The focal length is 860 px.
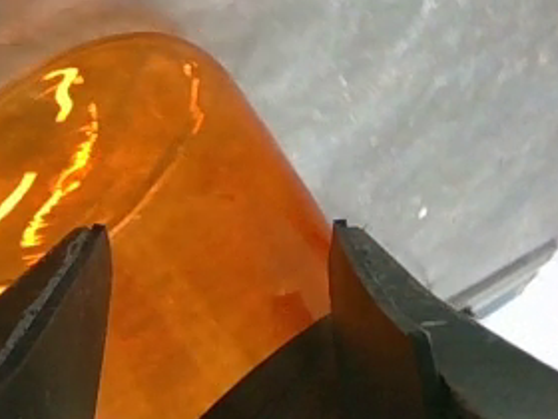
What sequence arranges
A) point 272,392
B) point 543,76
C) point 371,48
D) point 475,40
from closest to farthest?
point 272,392 → point 371,48 → point 475,40 → point 543,76

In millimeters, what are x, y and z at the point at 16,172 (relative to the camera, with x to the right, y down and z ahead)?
(-53, -7, 171)

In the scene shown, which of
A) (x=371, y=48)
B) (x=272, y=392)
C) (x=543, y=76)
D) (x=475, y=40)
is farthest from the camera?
(x=543, y=76)

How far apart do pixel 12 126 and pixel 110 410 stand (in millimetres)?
59

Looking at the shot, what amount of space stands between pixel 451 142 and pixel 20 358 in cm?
34.8

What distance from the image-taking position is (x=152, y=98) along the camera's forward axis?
0.584 feet

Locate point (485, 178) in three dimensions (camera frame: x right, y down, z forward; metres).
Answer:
(0.119, -0.019, 0.511)

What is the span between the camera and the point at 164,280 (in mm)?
162

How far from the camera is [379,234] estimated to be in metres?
0.440

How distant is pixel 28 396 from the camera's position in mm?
87

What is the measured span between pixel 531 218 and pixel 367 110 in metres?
0.447

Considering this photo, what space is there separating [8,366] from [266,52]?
0.160m

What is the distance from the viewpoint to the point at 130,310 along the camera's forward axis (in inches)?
6.45

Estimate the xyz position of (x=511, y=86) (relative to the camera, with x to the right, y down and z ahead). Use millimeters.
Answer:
(111, -59, 416)

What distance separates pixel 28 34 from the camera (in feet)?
0.536

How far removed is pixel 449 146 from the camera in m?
0.415

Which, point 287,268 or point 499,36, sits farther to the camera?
point 499,36

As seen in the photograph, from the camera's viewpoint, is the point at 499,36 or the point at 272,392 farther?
the point at 499,36

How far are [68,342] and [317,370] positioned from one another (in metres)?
0.058

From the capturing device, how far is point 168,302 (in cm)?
16.1

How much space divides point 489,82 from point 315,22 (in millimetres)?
169

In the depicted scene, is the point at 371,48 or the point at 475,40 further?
the point at 475,40

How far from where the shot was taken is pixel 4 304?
0.103 metres
